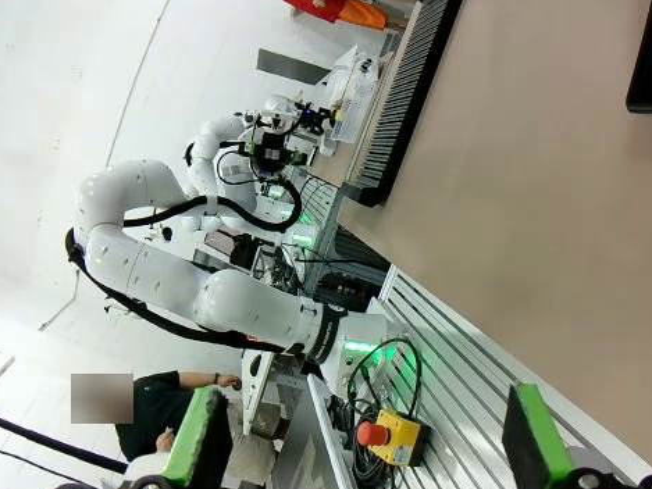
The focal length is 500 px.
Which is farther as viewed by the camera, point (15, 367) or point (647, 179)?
point (15, 367)

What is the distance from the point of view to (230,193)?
119.8 cm

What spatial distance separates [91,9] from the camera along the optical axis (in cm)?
430.1

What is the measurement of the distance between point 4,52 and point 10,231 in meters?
1.943

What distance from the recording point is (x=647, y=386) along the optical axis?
0.831 ft

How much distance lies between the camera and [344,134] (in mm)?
2239

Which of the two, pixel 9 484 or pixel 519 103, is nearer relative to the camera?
pixel 519 103

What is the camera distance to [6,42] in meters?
4.203

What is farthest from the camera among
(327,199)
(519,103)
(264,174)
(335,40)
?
(335,40)

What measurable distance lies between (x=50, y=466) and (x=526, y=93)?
11.012 feet

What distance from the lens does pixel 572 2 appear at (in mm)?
463

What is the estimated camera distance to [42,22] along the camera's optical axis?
4.231 meters

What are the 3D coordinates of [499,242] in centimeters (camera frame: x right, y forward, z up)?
(17.4, 48.2, 0.2)

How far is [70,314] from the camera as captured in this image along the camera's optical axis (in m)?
4.703

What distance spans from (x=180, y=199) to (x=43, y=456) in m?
2.637

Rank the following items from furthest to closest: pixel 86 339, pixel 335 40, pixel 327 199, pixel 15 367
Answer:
pixel 335 40
pixel 86 339
pixel 15 367
pixel 327 199

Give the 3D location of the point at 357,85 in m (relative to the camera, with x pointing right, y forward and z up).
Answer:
(0.133, 2.073, 0.683)

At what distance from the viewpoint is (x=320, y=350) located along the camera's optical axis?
3.318ft

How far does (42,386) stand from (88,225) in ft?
10.579

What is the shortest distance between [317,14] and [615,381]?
443.8 centimetres

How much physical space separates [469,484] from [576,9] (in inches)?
24.03

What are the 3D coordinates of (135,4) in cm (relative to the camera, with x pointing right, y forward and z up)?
(-192.6, 437.8, 239.5)

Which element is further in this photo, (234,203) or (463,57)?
(234,203)
